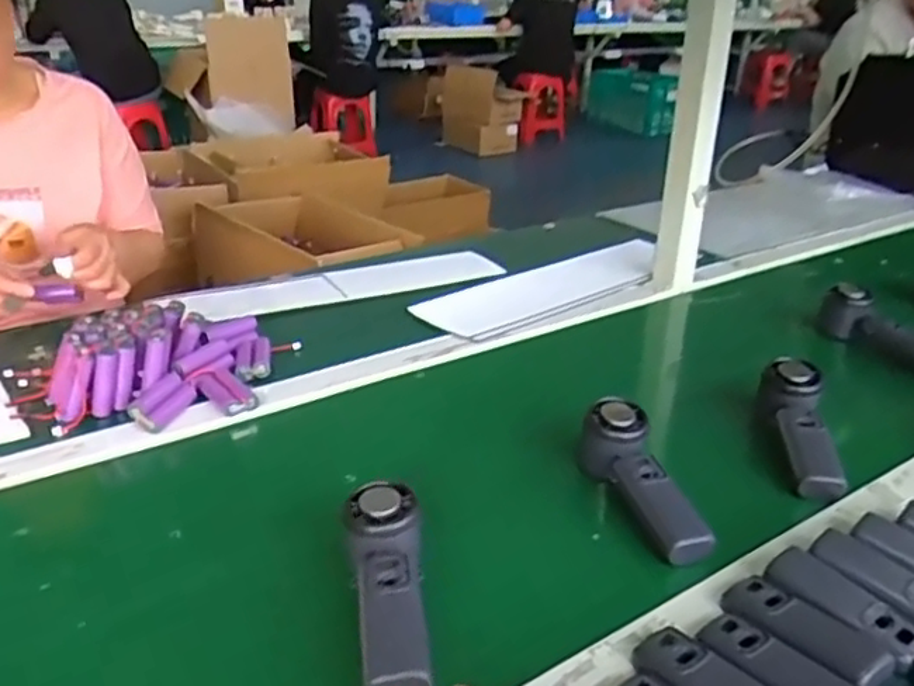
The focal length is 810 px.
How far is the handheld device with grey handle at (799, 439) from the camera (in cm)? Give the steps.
Endpoints: (782, 357), (817, 502)
True size ≈ 13.8 cm
Size in pixels = sqrt((817 - 782)^2 + (502 - 357)^2) = 149 px
Depth = focal length * true size / size in pixels = 810 * 13.8 / 149 = 75.0 cm
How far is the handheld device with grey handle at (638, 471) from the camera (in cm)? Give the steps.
Endpoints: (594, 403), (687, 565)
True size ≈ 15.5 cm
Size in pixels = sqrt((687 - 594)^2 + (565 - 403)^2) = 187 px
Depth = focal length * true size / size in pixels = 810 * 15.5 / 187 = 67.1 cm
